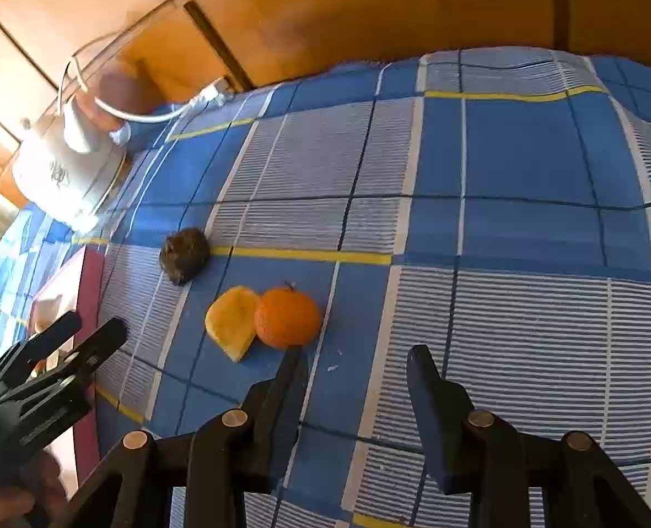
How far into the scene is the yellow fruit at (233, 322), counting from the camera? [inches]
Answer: Its depth is about 8.1 inches.
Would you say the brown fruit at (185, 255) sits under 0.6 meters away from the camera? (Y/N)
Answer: Y
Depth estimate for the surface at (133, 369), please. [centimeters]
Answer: Somewhere near 25.3 centimeters.
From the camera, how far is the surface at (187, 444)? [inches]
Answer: Roughly 2.7 inches from the viewpoint.
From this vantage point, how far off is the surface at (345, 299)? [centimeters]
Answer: Roughly 20.8 centimeters.
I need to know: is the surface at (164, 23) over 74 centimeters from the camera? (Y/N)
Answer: N
